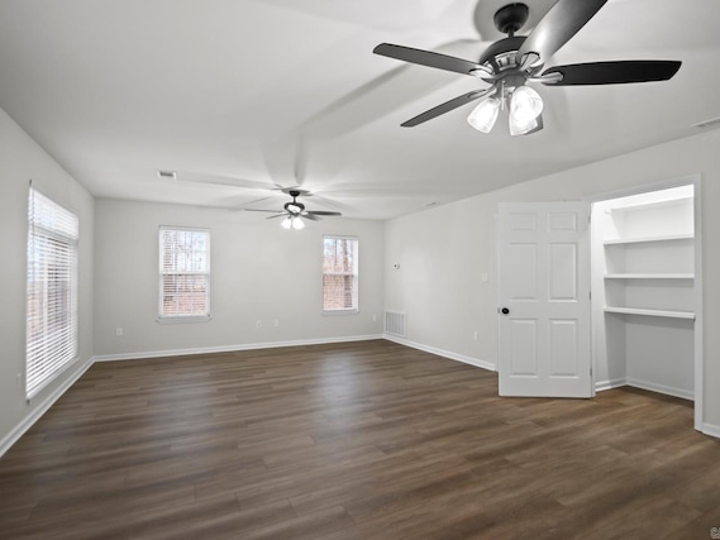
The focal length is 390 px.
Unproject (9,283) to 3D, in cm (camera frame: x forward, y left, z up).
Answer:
(307, 272, -11)

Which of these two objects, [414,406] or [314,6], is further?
[414,406]

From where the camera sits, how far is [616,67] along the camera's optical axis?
1.58 metres

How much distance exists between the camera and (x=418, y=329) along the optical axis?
23.3ft

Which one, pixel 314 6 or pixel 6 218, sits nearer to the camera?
pixel 314 6

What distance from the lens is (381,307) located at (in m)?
8.26

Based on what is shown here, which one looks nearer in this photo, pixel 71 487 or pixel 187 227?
pixel 71 487

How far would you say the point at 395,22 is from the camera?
6.07 ft

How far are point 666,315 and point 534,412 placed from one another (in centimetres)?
186

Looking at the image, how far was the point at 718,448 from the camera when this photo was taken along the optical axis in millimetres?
2917

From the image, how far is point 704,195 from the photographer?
323cm

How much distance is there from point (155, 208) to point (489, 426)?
5.93 m

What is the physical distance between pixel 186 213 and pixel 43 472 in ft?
15.3

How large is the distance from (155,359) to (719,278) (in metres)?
7.04

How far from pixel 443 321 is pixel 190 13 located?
551 centimetres

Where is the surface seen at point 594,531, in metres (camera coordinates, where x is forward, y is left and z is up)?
(1.98, -1.22, -1.37)

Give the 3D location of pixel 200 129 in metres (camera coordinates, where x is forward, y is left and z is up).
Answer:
(3.21, 1.31, 1.16)

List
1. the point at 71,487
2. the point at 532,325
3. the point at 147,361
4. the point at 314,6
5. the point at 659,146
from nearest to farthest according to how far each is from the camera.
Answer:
the point at 314,6, the point at 71,487, the point at 659,146, the point at 532,325, the point at 147,361

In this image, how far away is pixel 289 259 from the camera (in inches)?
293

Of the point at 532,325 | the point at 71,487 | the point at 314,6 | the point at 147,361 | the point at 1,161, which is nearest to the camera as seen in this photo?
the point at 314,6

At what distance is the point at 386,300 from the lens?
8.18m

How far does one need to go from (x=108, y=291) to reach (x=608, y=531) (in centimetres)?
676

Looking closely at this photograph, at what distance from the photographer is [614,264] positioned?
4.63m
